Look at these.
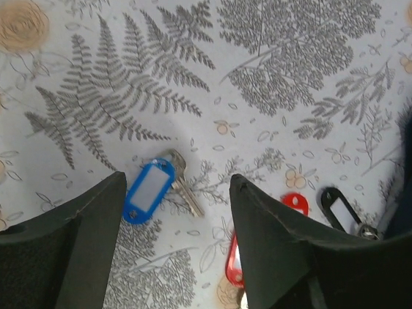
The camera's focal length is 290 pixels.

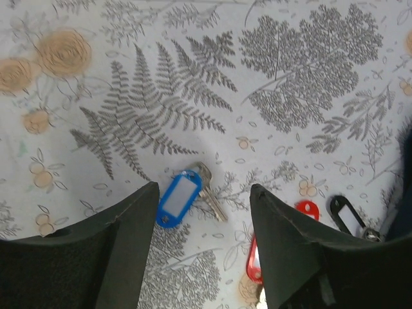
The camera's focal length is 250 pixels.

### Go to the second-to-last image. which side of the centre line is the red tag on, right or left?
right

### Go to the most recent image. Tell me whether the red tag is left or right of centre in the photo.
right

